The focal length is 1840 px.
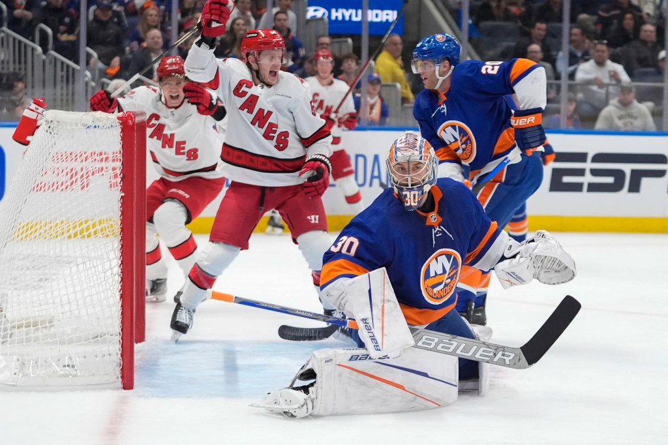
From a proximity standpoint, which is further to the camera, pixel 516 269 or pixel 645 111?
pixel 645 111

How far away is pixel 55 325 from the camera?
23.0ft

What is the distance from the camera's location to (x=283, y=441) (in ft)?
16.4

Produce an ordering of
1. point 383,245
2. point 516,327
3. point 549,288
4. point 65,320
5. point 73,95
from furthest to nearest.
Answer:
point 73,95, point 549,288, point 516,327, point 65,320, point 383,245

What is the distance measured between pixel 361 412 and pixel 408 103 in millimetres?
9025

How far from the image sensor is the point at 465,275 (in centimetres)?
734

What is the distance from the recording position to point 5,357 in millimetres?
6539

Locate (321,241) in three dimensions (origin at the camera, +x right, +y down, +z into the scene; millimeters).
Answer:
(-48, 77, 7379)

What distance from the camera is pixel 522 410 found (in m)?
5.72

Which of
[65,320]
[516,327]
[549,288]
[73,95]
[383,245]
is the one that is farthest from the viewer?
[73,95]

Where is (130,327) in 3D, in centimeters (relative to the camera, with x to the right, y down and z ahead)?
(-65, 34, 592)

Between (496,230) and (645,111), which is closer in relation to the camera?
(496,230)

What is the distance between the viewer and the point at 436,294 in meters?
5.68

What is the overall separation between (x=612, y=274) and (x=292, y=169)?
4.05 metres

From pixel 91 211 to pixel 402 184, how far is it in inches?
68.9

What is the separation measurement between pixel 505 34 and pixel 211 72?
8218mm

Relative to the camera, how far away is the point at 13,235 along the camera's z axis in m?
6.45

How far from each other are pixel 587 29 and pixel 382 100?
1797mm

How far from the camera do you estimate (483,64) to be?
7.70 metres

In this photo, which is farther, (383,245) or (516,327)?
(516,327)

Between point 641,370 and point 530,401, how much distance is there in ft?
3.20

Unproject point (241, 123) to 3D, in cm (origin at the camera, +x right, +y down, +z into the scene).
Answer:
(-37, -39, 729)

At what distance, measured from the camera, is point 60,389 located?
19.6 feet
